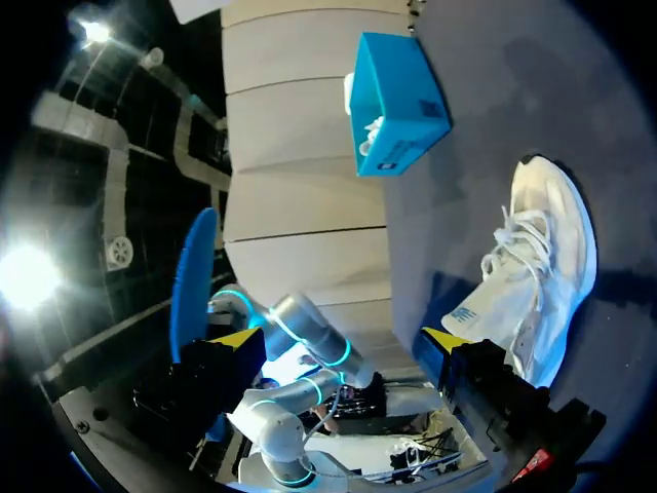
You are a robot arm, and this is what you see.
Operator: The surface at (321, 119) is it farther from camera than the teal shoebox at (396, 97)?
Robot: Yes.
Operator: What's the distance to the surface at (282, 118) from the camera position?
Robot: Roughly 5.3 ft.
Operator: Between the surface at (362, 220) and the surface at (223, 265), which is at greater depth?
Robot: The surface at (223, 265).
Operator: I'd like to know which is nearer the camera: the surface at (378, 120) or the surface at (513, 222).
Robot: The surface at (513, 222).
Operator: Find the distance between the surface at (291, 242) and the camera.
Robot: Roughly 5.4 ft.
Operator: If you stretched a string from the surface at (282, 118) straight to the surface at (378, 120), how long would it be?
Robot: Roughly 5.1 ft.
